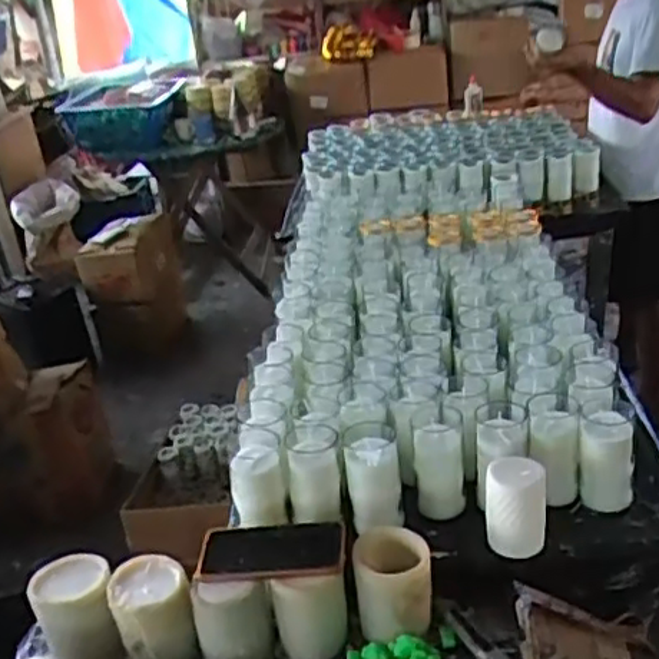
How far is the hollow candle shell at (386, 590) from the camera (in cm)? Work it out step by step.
Edge pixels: (388, 525), (388, 642)
Actual size ≈ 13.3 cm
Size in the image = 642 - 525 = 117 px
Focal length ≈ 810 px
Distance = focal length · actual size / size in the image = 810 · 13.3 / 117 = 92.1 cm
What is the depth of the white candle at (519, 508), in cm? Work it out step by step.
Edge pixels: (514, 456), (514, 559)
Actual size ≈ 12.5 cm
Size in the image = 559 - 456 = 103 px
Distance = focal length · actual size / size in the image = 810 · 12.5 / 103 = 98.3 cm
